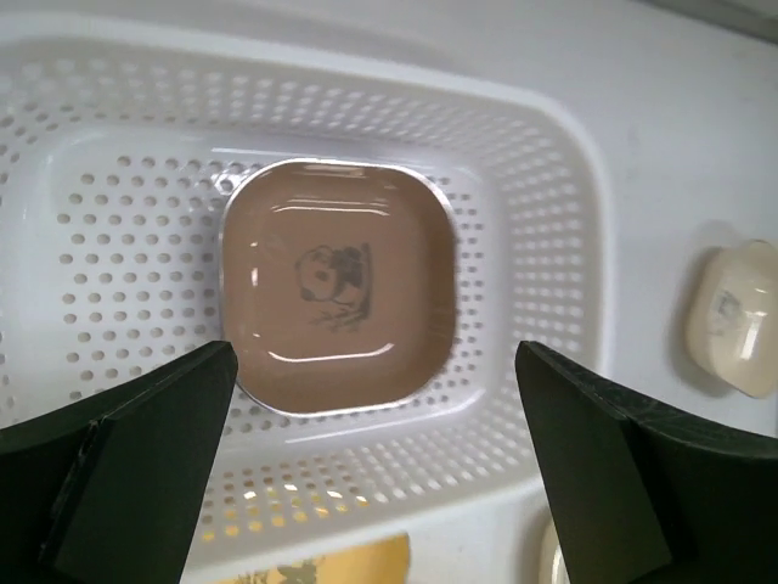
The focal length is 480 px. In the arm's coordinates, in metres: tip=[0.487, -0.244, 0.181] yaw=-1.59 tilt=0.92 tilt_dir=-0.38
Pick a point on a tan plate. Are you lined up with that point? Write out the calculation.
Tan plate: pixel (338, 297)
Spot straight below the gripper: (280, 316)
Offset right in the image: about 0.037 m
Offset up in the image: about 0.011 m
Image right, in the arm's axes = (cos(yaw), sin(yaw)) = (cos(-1.59), sin(-1.59)) = (-0.019, -1.000)
Image up, in the arm's axes = (-sin(yaw), cos(yaw)) = (1.000, -0.019)
Move = offset right * image right + offset up * image up = 0.037 * (-0.019, -1.000) + 0.011 * (1.000, -0.019) = (0.010, -0.037) m
Goal = tip + move = (0.487, -0.244) + (0.010, -0.037) = (0.497, -0.281) m
Length of the move = sqrt(0.010^2 + (-0.037)^2) = 0.038 m
Lined up (within 0.02 m)? 0.038 >= 0.02, so no
